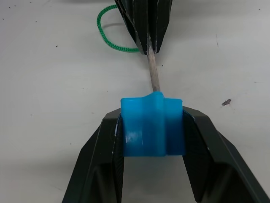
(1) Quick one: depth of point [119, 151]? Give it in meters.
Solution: 0.069
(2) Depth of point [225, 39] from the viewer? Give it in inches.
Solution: 4.8
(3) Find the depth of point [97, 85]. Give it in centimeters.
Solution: 10.9
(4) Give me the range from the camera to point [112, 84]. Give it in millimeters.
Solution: 109
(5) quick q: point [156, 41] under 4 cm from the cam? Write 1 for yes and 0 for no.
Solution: 0
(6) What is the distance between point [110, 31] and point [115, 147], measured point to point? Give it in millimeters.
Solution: 91
